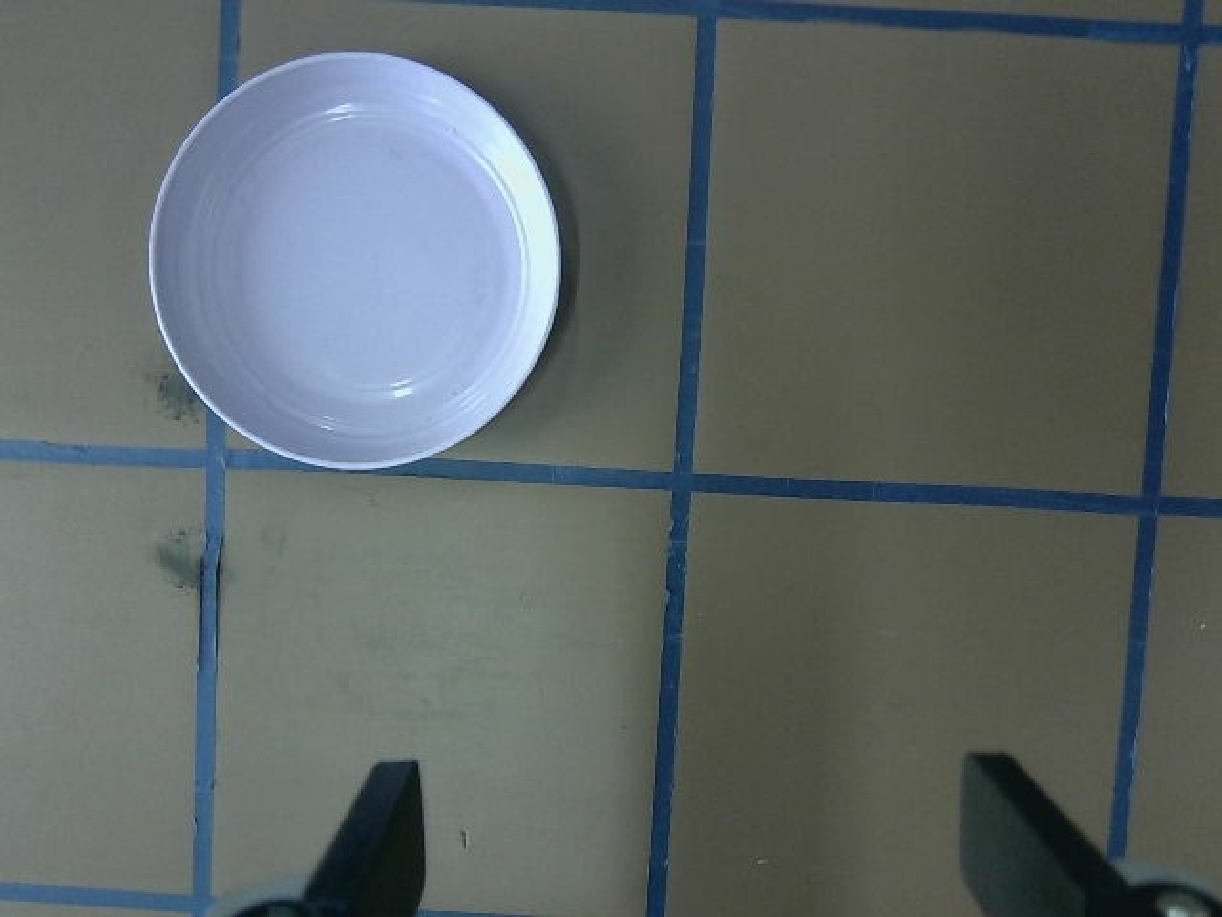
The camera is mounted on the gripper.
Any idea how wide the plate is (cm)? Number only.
19.8
